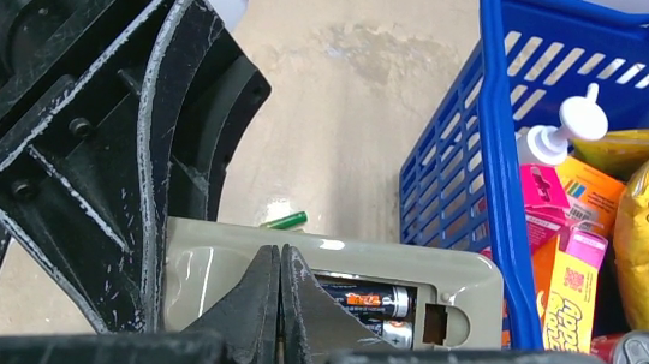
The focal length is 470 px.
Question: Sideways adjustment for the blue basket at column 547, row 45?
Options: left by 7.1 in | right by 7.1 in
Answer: right by 7.1 in

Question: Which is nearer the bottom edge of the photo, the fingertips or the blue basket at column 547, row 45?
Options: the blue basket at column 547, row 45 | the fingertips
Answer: the fingertips

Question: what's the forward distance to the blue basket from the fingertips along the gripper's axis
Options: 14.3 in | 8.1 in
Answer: 8.1 in

